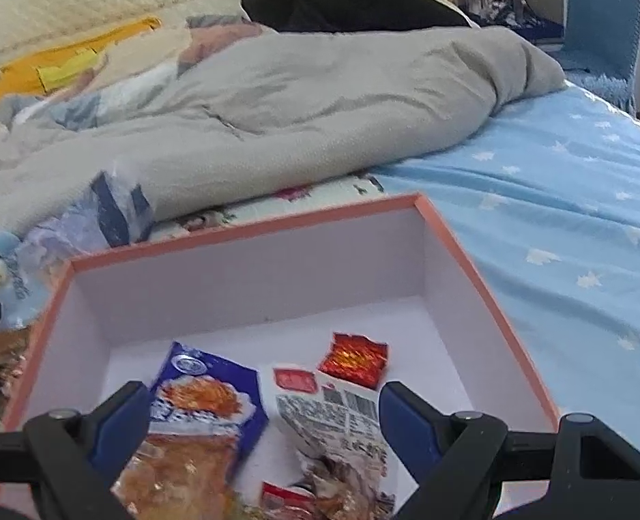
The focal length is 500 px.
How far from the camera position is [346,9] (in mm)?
1075

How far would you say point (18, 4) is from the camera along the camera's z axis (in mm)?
1545

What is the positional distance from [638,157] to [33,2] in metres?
2.019

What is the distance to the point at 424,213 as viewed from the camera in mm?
431

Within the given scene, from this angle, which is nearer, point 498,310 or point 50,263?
point 498,310

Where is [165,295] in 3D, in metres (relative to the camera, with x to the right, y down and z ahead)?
(-0.147, 0.033, 0.466)

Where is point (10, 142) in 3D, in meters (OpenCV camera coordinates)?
(-0.609, -0.241, 0.852)

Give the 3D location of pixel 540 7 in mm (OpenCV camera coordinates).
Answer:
(912, -1010, 1723)

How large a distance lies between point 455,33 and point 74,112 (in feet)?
2.612

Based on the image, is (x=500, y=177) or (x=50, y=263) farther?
(x=500, y=177)

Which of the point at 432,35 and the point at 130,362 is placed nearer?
the point at 130,362

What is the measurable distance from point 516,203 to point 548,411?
1.302ft

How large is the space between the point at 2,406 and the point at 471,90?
791 mm

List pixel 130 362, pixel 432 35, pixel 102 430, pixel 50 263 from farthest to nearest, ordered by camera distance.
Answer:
pixel 432 35 → pixel 50 263 → pixel 130 362 → pixel 102 430

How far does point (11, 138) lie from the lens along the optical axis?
0.865 m

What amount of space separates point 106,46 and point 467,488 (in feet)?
6.048

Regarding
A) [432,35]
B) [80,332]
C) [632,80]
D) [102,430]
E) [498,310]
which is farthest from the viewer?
[632,80]

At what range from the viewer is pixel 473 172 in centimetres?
67.1

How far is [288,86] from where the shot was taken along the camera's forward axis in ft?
2.759

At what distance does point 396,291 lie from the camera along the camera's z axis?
1.652 ft

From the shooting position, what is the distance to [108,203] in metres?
0.511

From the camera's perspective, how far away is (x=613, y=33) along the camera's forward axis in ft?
4.585

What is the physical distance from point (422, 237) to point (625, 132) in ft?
1.972
